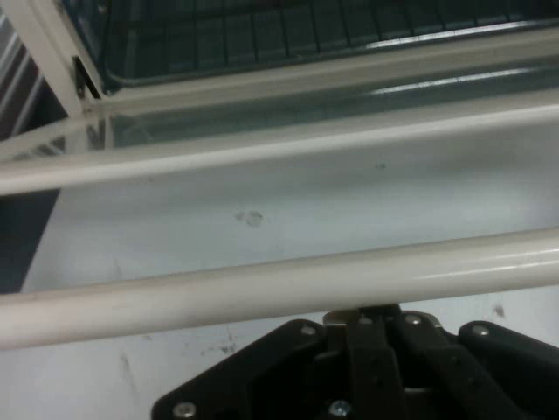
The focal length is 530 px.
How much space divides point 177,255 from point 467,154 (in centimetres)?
22.5

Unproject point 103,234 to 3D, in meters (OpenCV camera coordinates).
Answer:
(-0.130, 0.019, 0.392)

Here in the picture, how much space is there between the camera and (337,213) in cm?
37.9

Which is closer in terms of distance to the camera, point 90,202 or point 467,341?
point 467,341

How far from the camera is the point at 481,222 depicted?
362 millimetres

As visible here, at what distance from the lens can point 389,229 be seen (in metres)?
0.367

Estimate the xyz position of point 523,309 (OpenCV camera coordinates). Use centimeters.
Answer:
(14.9, 6.1, 32.6)

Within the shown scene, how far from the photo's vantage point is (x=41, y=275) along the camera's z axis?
37.8cm

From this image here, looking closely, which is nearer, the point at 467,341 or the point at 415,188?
the point at 467,341

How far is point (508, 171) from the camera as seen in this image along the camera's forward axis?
0.382 m

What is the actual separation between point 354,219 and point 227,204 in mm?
95

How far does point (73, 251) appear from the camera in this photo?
1.270ft

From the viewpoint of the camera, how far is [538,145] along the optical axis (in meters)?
0.392

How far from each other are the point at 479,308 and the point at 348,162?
5.56 inches

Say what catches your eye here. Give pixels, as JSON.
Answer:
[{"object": "handle bar", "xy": [279, 289]}]

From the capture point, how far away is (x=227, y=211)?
15.40 inches

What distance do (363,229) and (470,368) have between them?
0.264 metres
